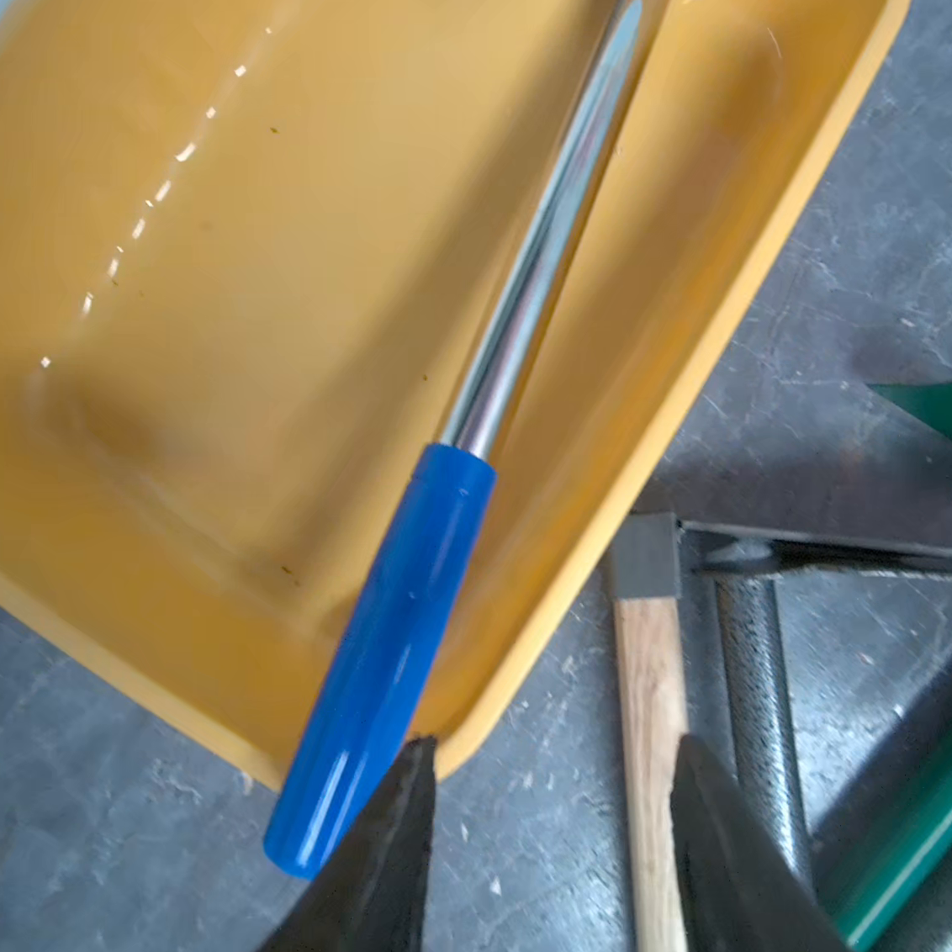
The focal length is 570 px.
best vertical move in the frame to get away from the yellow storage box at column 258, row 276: down
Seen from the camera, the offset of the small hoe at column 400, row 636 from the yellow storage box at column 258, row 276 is 0.09 m to the right, 0.12 m down and 0.09 m back.
